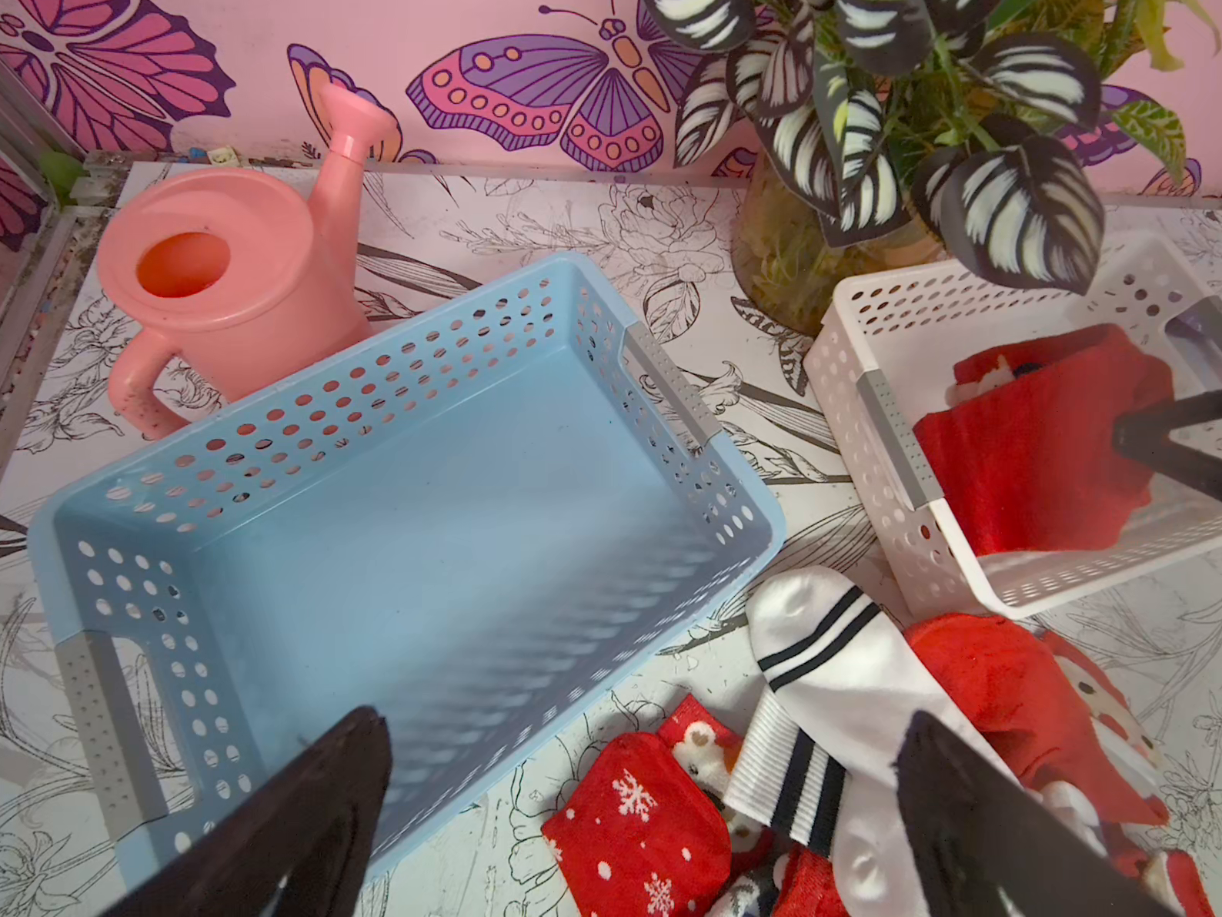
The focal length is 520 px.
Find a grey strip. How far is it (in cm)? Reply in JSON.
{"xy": [122, 774], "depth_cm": 19.8}
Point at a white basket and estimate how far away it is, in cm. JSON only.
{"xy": [907, 322], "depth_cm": 40.7}
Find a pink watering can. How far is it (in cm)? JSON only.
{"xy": [225, 264], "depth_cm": 26.5}
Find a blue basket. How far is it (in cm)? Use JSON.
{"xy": [445, 527], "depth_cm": 33.0}
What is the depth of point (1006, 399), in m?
0.254
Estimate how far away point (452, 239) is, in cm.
42.3
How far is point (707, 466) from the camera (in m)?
0.302
